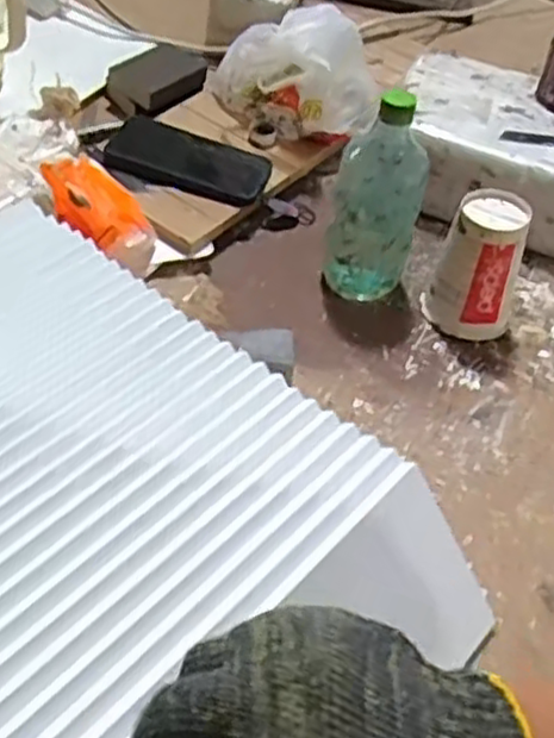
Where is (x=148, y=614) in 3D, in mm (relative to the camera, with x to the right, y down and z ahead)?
(-78, 149, 517)

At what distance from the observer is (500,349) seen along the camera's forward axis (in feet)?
2.635

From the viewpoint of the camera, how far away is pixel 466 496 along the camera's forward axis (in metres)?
0.691

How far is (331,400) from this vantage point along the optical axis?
74.4cm

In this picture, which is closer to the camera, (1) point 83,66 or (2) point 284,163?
(2) point 284,163

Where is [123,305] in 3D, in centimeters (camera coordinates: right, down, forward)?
(-12.0, -5.0, 65.7)

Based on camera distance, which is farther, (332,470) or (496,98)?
(496,98)

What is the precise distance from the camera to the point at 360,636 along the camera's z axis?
31.0 cm

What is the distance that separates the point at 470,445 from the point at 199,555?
0.941ft

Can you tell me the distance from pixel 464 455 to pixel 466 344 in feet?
0.422

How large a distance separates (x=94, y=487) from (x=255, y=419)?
0.392 ft

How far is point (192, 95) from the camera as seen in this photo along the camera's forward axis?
101.5cm

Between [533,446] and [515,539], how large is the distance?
94 mm

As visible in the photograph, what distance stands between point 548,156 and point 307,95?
0.264m

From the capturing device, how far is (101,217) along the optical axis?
2.599 ft

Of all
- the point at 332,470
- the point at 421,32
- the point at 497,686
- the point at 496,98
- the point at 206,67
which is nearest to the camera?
the point at 497,686

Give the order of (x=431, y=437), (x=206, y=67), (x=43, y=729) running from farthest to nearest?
(x=206, y=67) > (x=431, y=437) > (x=43, y=729)

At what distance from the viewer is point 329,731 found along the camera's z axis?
27.3 cm

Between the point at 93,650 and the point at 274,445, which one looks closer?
the point at 93,650

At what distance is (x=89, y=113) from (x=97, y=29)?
135 millimetres

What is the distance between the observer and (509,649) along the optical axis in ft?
1.984

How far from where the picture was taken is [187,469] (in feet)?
1.854

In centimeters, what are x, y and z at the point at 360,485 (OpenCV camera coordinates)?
(5.5, 7.7, 57.2)
